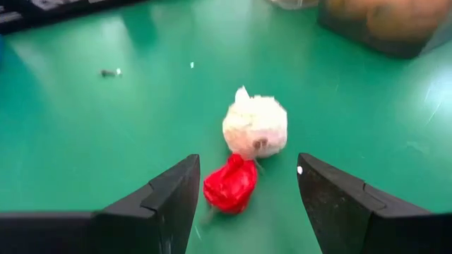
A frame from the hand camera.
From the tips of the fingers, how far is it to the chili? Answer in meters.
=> 0.026 m, roughly.
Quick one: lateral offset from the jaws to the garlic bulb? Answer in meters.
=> From here, 0.008 m to the right.
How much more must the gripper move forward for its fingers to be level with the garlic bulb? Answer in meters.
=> 0.038 m.
